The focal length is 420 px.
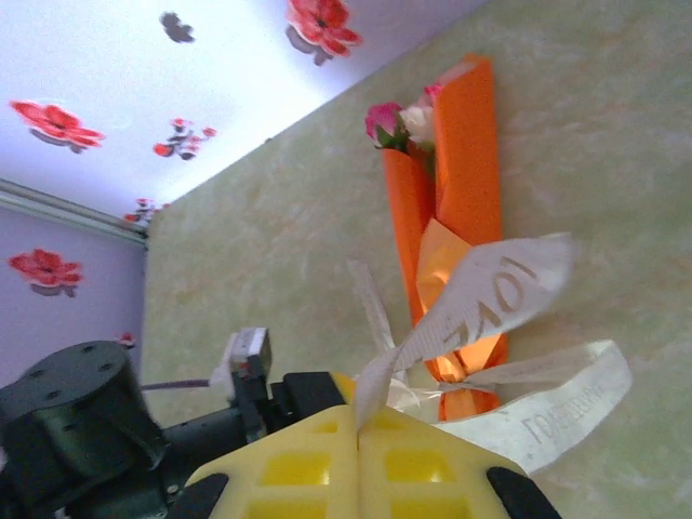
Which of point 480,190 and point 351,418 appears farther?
point 480,190

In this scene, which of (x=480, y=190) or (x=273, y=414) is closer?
(x=273, y=414)

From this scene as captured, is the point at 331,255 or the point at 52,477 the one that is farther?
the point at 331,255

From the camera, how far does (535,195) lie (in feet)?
1.402

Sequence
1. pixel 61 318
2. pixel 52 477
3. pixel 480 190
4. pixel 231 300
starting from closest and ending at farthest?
1. pixel 52 477
2. pixel 480 190
3. pixel 231 300
4. pixel 61 318

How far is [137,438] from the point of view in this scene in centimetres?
23.5

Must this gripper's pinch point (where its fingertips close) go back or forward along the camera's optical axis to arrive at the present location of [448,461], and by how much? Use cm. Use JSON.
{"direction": "back", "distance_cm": 2.5}

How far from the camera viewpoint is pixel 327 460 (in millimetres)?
70

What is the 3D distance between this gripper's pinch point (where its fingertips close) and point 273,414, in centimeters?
21.7

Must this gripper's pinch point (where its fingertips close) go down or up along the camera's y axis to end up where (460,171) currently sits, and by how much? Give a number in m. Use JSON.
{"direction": "up", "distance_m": 0.119}

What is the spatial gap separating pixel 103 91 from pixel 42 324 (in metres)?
0.422

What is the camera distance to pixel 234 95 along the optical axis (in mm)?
611

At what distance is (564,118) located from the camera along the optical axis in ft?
1.409

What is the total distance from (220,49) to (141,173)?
0.312 meters

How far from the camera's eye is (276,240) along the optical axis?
24.88 inches

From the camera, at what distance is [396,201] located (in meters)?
0.462

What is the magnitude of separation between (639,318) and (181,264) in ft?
2.254

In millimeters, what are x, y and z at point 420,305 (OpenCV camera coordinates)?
(69, 44, 408)

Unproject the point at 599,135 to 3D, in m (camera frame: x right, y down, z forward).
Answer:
(0.244, -0.121, 0.406)

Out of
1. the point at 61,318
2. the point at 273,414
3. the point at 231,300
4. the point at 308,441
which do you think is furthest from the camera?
the point at 61,318

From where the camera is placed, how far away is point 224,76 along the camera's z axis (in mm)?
578

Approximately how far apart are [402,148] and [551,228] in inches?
7.28

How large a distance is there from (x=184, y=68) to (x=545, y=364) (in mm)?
561

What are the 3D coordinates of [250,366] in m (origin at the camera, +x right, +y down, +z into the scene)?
(-0.074, 0.079, 0.314)

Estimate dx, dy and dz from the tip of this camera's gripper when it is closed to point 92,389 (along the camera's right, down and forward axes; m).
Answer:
(-0.136, 0.031, 0.125)

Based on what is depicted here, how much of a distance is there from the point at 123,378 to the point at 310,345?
323mm

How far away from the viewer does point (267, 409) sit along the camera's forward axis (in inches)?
11.30
